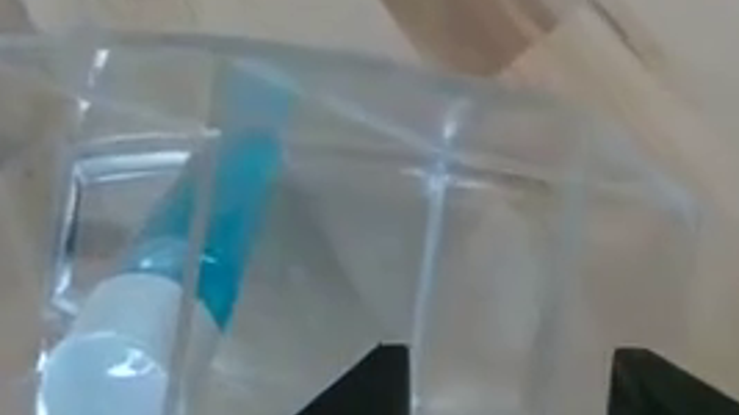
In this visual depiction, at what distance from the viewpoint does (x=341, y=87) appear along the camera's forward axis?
217 millimetres

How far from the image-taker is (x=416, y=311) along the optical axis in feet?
0.665

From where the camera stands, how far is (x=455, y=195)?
20.1 cm

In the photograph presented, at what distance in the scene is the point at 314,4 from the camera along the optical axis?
0.231 m

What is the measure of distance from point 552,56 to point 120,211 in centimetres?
12.7

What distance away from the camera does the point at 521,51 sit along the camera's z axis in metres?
0.200

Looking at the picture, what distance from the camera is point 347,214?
215 millimetres

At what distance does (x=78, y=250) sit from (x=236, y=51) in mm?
74

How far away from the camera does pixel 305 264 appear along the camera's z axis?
219mm

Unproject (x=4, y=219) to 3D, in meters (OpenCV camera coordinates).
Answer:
(-0.110, 0.004, 0.279)

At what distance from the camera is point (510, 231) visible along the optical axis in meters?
0.194

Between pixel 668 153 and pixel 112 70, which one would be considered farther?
pixel 112 70

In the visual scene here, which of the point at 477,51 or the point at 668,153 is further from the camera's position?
the point at 477,51

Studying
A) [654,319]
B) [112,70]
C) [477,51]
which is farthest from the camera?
[112,70]

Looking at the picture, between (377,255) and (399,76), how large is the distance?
43 millimetres

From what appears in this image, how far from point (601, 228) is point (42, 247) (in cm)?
16.7

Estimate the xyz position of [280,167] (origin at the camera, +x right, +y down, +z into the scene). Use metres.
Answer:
(-0.022, -0.010, 0.225)

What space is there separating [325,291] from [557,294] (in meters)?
0.058

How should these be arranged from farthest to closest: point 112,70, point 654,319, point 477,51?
point 112,70 → point 477,51 → point 654,319

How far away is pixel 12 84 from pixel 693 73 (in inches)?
8.10

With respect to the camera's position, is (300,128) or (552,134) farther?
(300,128)

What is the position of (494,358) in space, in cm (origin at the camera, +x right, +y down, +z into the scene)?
(2.7, 3.3, 19.2)

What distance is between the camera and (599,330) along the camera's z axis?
7.17 inches
